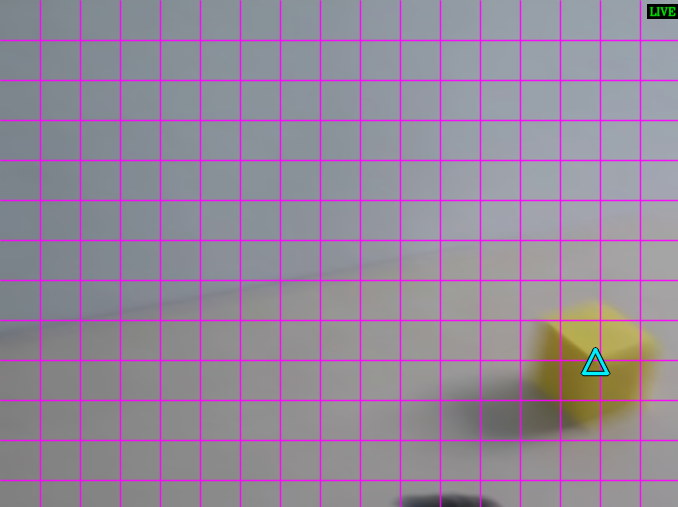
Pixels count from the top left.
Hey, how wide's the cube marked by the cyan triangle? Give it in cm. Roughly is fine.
10 cm.
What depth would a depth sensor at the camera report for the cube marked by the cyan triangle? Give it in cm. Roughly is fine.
57 cm.
